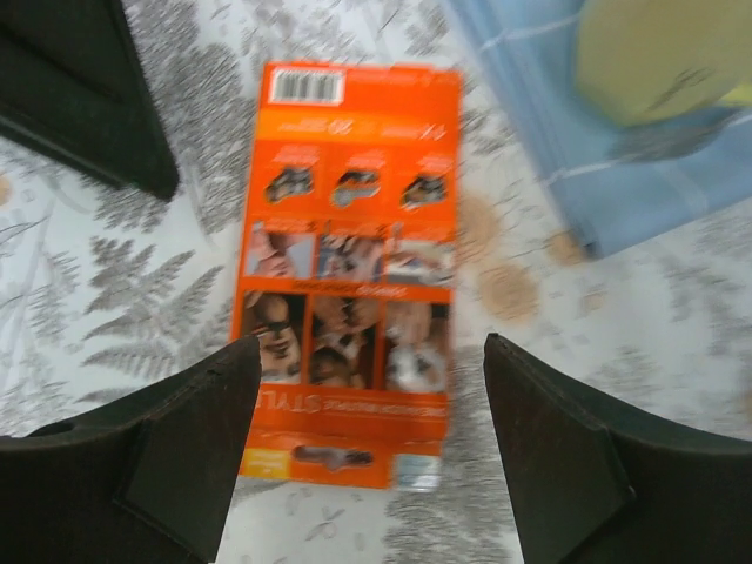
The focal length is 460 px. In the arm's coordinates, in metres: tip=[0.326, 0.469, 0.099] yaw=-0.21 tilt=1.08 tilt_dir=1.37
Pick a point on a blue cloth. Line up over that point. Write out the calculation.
Blue cloth: at (617, 202)
Going straight down, the gripper lands at: (375, 356)
Gap right in the image ≈ 0.121 m
Gap up in the image ≈ 0.077 m
Image right, in the arm's axes = (cos(yaw), sin(yaw)) = (cos(-0.21), sin(-0.21)) = (0.978, -0.208)
Image up, in the arm's axes = (-sin(yaw), cos(yaw)) = (0.208, 0.978)
Move = gap right × image right + gap up × image up = 0.121 × (0.978, -0.208) + 0.077 × (0.208, 0.978) = (0.134, 0.050) m
New position = tip + move = (0.326, 0.469) + (0.134, 0.050) = (0.460, 0.519) m
Length of the move = √(0.134² + 0.050²) = 0.143 m
Lined up to begin with (within 0.02 m)? 0.143 ≥ 0.02, so no
